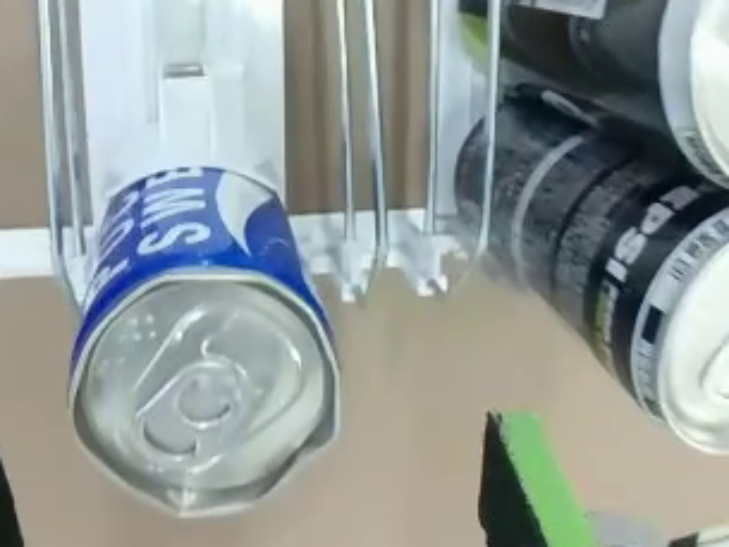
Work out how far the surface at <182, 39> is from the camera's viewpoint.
26.2 cm

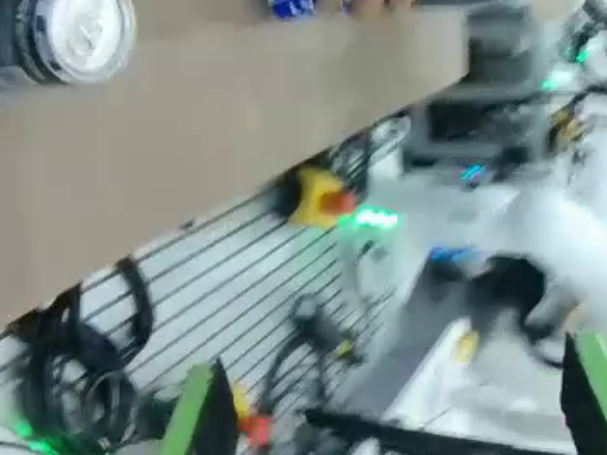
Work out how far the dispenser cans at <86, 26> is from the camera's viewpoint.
27.4 cm

